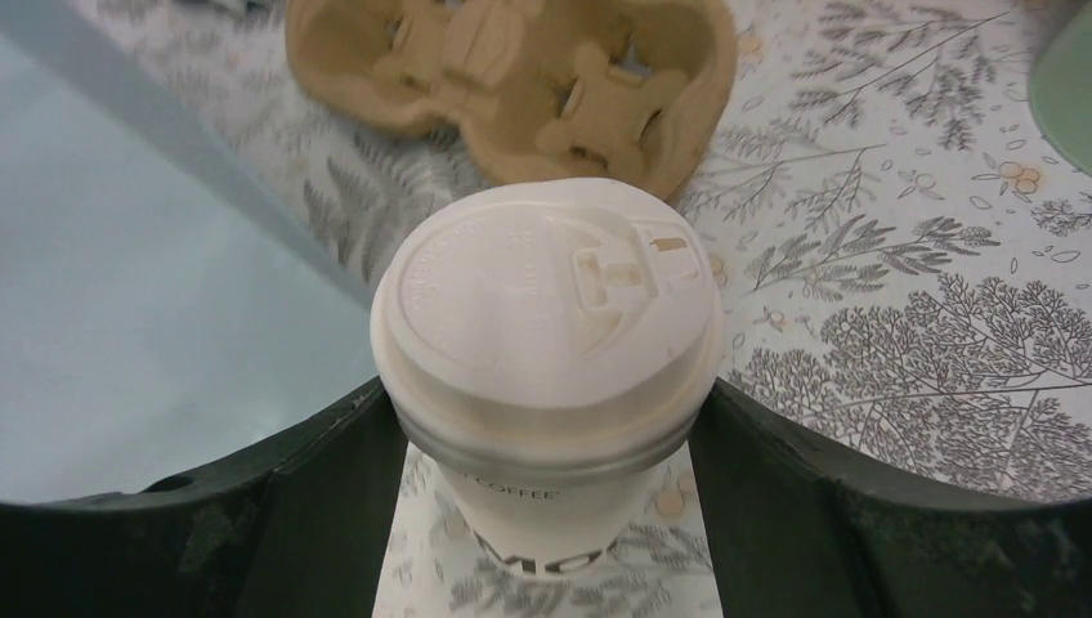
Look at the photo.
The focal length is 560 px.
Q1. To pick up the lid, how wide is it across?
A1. A gripper closing on the lid needs an opening of about 8 cm.

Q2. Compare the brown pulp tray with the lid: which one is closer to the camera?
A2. Of the lid and the brown pulp tray, the one nearer the lens is the lid.

